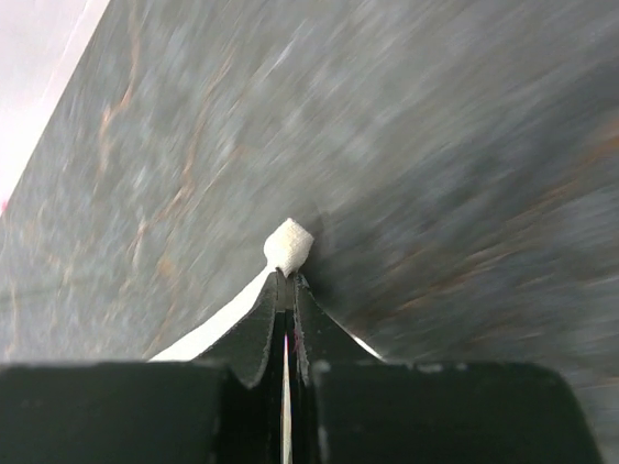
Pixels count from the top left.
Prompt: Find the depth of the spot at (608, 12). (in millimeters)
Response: 88

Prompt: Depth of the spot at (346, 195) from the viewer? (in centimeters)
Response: 13.6

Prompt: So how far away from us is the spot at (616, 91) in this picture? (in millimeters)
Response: 89

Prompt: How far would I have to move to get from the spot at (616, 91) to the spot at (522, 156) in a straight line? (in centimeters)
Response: 2.1

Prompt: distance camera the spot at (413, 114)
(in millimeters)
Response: 118

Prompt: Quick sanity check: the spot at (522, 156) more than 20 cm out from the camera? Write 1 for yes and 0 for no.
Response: 0

